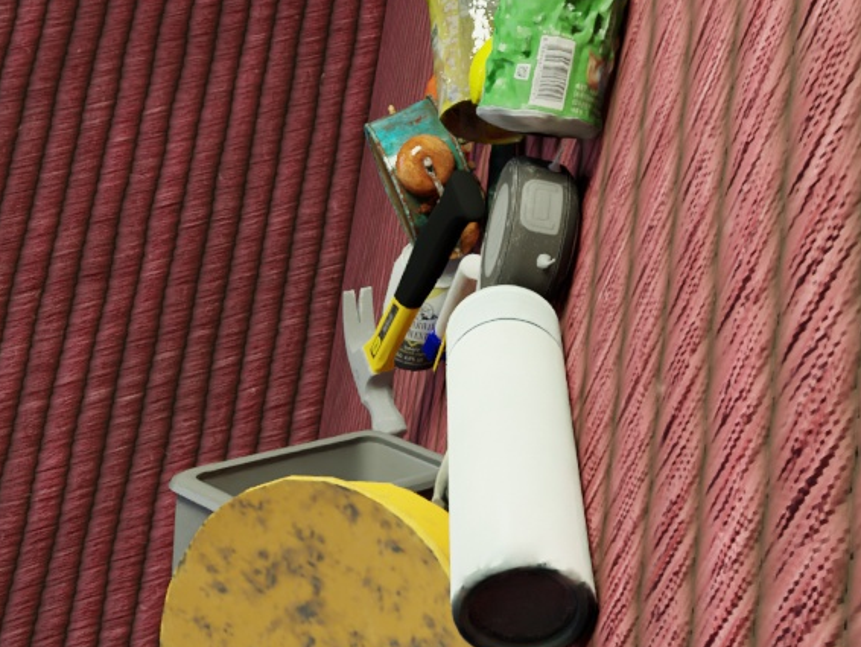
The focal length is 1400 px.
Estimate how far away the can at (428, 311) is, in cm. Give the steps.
Opposite edges: (452, 254), (422, 370)
True span: about 10.5 cm
Apparent span = sqrt((452 - 422)^2 + (370 - 254)^2) = 120 px
Depth = focal length * true span / apparent span = 1400 * 10.5 / 120 = 122.5 cm
